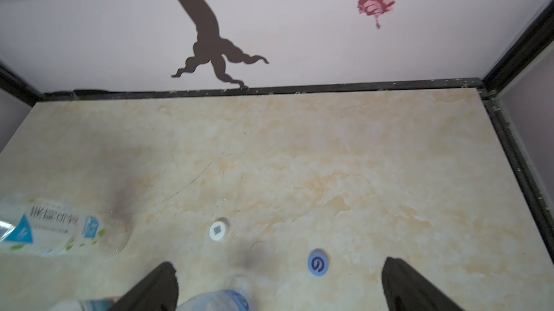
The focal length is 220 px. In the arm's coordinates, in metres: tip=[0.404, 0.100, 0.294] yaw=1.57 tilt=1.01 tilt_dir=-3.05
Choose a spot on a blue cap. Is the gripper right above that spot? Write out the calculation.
Blue cap: at (318, 263)
Spot straight below the gripper: (306, 283)
Error right in the picture ≈ 0.019 m
Error up in the picture ≈ 0.025 m
Picture right, in the arm's axes = (cos(yaw), sin(yaw)) = (cos(1.57), sin(1.57)) = (0.001, 1.000)
Picture up, in the arm's axes = (-sin(yaw), cos(yaw)) = (-1.000, 0.001)
Move = error right * picture right + error up * picture up = 0.019 * (0.001, 1.000) + 0.025 * (-1.000, 0.001) = (-0.025, 0.019) m
New position = tip + move = (0.404, 0.100) + (-0.025, 0.019) = (0.379, 0.119) m
Distance to move = sqrt((-0.025)^2 + 0.019^2) = 0.031 m
Lined up (within 0.02 m)? 0.031 >= 0.02, so no
